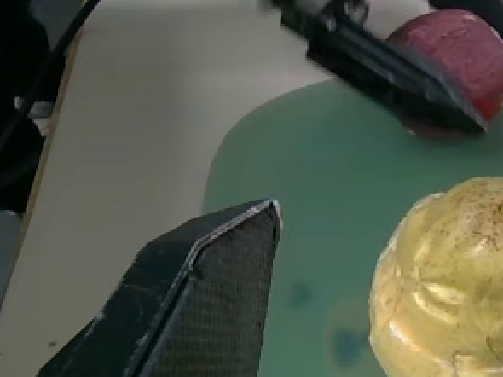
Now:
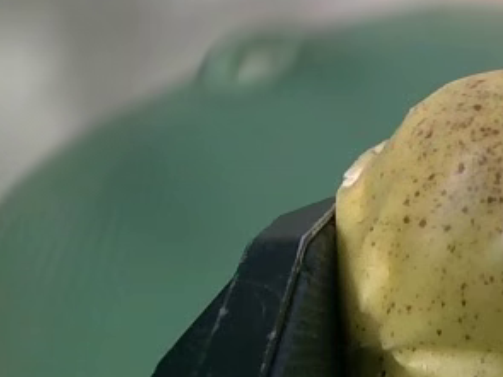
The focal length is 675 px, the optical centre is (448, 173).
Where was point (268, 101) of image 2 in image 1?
hidden
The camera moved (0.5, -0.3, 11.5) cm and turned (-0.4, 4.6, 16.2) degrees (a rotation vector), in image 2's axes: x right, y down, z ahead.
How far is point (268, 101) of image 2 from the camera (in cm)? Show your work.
In image 1: hidden, so can't triangulate
Depth ≈ 23.0 cm
